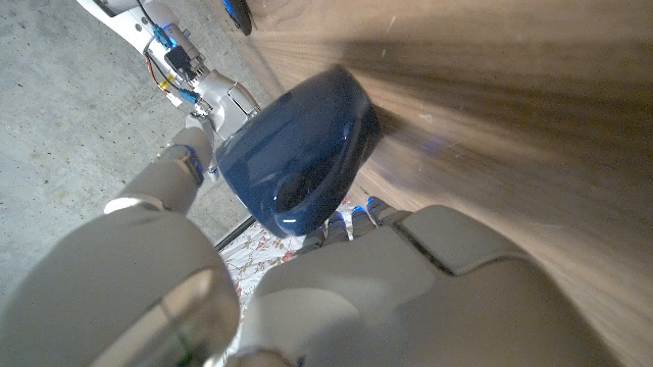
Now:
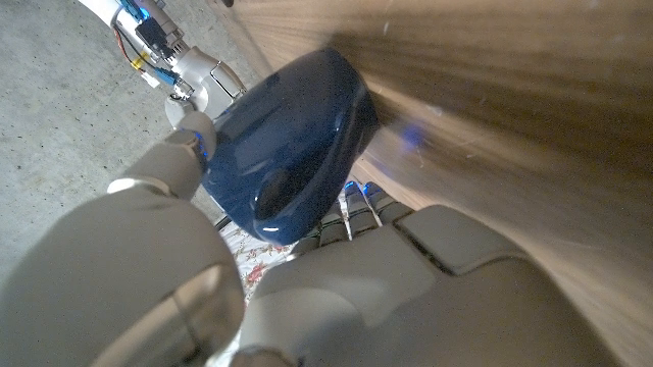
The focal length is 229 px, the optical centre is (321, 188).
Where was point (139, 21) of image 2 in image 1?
[168, 49]
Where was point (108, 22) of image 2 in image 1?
[141, 51]
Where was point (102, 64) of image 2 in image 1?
[127, 87]
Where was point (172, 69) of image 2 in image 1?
[194, 90]
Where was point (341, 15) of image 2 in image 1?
[347, 43]
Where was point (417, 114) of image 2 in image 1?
[413, 122]
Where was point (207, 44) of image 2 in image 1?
[222, 67]
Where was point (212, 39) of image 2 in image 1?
[227, 62]
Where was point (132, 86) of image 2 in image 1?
[152, 106]
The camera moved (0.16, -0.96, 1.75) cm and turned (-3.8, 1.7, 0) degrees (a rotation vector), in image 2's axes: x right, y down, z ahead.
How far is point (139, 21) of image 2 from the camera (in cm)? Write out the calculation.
In image 1: (168, 49)
Lens distortion: small, but non-square pixels can throw off triangulation
Depth by eye ≈ 28.1 cm
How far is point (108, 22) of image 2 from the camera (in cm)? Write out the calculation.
In image 1: (141, 51)
Lens distortion: small, but non-square pixels can throw off triangulation
Depth by eye ≈ 28.6 cm
